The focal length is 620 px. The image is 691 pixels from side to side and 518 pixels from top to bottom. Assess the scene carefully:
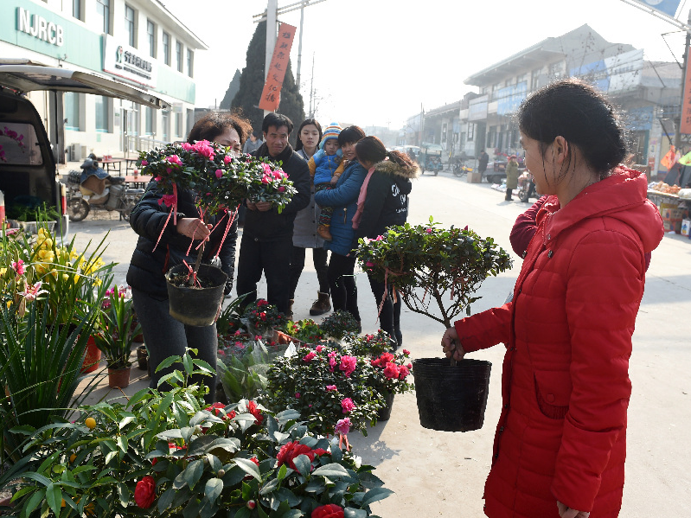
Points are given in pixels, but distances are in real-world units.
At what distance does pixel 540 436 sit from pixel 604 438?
8.7 inches

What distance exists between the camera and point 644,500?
3.19m

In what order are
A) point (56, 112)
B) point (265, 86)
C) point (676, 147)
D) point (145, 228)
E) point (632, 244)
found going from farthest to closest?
1. point (676, 147)
2. point (265, 86)
3. point (56, 112)
4. point (145, 228)
5. point (632, 244)

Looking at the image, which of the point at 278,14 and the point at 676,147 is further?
the point at 676,147

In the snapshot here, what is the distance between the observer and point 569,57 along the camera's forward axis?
4255 cm

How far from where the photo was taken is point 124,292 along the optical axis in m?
4.99

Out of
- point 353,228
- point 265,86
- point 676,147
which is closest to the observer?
point 353,228

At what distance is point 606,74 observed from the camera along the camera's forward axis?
32.7 m

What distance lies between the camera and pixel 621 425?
60.4 inches

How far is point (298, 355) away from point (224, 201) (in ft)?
4.02

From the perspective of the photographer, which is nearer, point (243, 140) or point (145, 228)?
point (145, 228)

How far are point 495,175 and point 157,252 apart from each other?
3184 centimetres

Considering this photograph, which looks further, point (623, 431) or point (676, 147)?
point (676, 147)

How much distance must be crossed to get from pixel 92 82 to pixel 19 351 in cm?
434

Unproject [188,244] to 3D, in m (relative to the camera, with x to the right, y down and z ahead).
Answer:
(-0.77, -0.07, 3.03)

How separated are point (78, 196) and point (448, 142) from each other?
6569 cm

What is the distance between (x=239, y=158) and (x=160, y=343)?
0.96m

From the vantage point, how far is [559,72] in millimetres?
41302

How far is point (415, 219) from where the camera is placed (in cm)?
1461

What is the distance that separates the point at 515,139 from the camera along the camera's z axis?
46.5m

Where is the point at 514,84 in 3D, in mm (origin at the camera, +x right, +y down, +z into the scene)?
(14715, -15247, 53927)

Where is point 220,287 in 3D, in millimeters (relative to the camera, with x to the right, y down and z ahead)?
(-542, 123, 2667)

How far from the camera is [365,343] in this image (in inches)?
165
